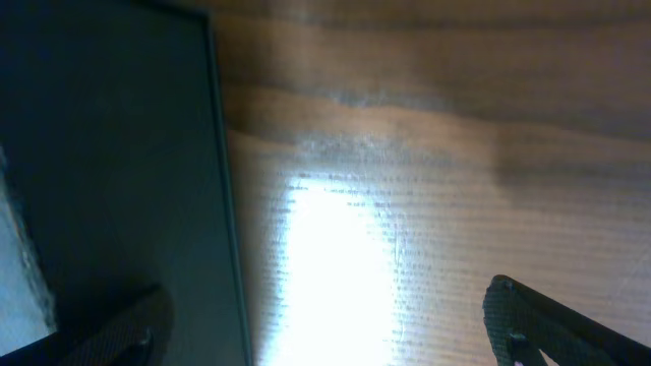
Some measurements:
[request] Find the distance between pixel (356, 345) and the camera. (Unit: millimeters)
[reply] 157 millimeters.
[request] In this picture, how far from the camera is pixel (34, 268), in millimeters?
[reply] 67 millimeters.
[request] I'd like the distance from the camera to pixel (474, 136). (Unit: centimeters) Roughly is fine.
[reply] 12 centimeters.
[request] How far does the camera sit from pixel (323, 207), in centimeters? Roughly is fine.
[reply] 14 centimeters.
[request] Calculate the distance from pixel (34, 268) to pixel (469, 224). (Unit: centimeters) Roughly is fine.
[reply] 13 centimeters.
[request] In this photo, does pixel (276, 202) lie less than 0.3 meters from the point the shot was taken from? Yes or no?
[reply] Yes.
